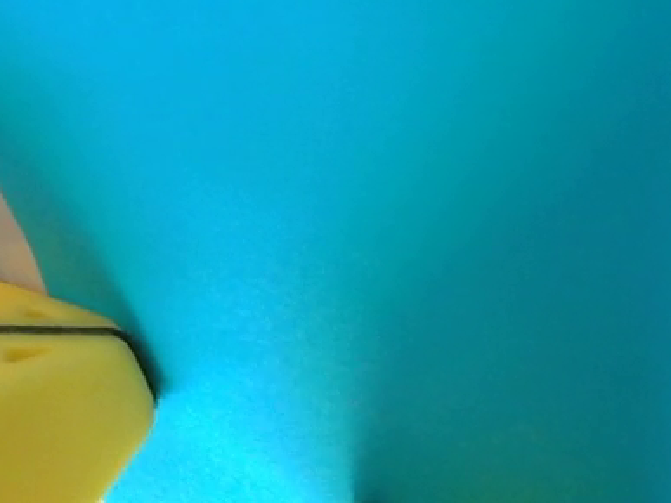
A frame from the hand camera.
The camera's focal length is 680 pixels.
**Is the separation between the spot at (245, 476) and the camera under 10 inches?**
Yes.

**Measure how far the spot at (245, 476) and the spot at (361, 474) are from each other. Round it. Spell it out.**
One inch.

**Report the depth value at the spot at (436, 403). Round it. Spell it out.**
Three inches.

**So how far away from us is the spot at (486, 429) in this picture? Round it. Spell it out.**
Three inches.

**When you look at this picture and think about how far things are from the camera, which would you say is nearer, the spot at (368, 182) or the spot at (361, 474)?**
The spot at (368, 182).

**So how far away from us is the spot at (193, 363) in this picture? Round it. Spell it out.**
Four inches.

